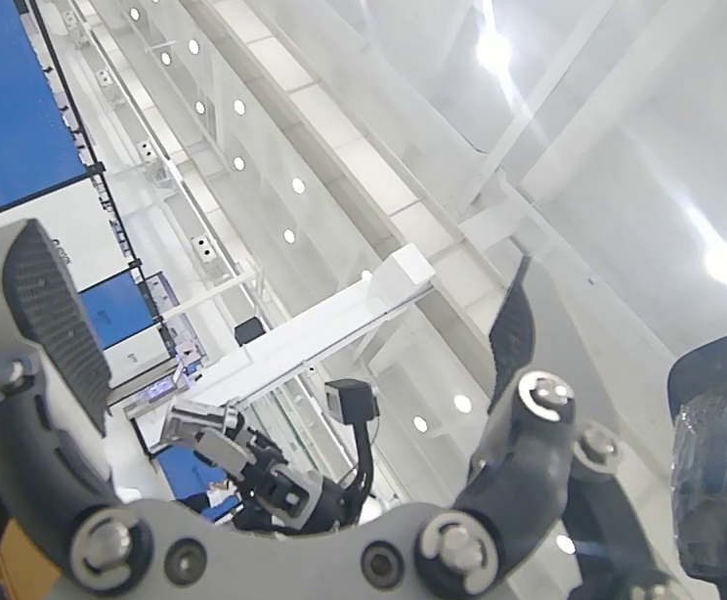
depth to point x=311, y=331: 5.60 m.
depth to point x=106, y=322: 4.23 m.
depth to point x=415, y=480: 7.31 m.
depth to point x=358, y=321: 5.73 m.
depth to point x=51, y=190: 2.65 m.
depth to point x=69, y=194: 2.77 m.
point x=175, y=94 depth (from camera): 7.50 m.
